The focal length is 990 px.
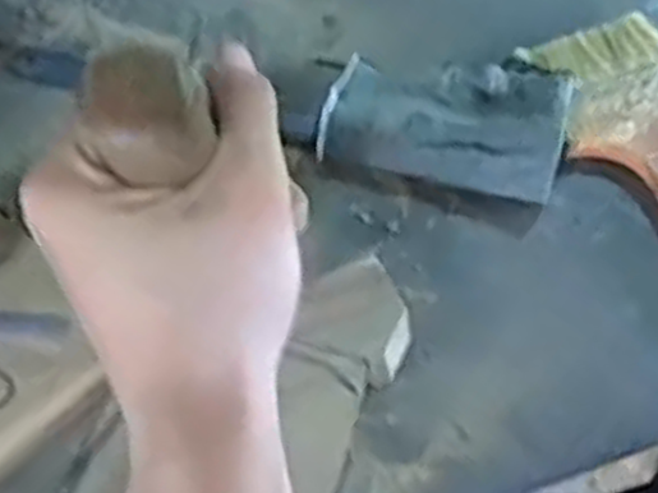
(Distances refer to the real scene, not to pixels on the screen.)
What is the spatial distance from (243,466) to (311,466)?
0.169 meters

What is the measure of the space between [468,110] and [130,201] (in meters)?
0.282

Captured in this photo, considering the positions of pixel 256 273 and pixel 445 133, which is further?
pixel 445 133

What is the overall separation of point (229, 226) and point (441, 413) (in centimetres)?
21.9

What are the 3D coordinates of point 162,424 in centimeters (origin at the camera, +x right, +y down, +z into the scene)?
(-4.7, 5.1, 29.5)

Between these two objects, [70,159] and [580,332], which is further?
[580,332]

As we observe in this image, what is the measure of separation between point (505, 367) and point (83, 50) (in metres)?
0.293

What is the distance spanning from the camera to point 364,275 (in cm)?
48.5

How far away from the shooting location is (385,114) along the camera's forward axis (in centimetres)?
52.8

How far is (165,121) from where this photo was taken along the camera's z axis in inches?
10.49

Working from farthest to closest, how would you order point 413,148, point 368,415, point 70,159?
point 413,148 > point 368,415 > point 70,159

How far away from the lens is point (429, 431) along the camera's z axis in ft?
1.554

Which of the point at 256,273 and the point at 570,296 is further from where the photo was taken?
the point at 570,296

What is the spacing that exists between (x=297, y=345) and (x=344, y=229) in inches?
3.04

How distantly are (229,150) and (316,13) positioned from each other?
0.307 meters

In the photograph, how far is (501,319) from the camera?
0.500 meters

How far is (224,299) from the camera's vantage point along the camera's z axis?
0.968 ft

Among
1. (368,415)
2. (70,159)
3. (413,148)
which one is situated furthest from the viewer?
(413,148)

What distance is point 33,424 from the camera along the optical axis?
1.488ft

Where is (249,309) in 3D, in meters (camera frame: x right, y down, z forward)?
(-0.023, 0.018, 0.298)

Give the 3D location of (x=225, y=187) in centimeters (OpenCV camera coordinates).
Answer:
(-3.0, -1.8, 29.3)

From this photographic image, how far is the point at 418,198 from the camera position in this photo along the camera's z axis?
0.529m

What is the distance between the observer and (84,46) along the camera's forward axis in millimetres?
566
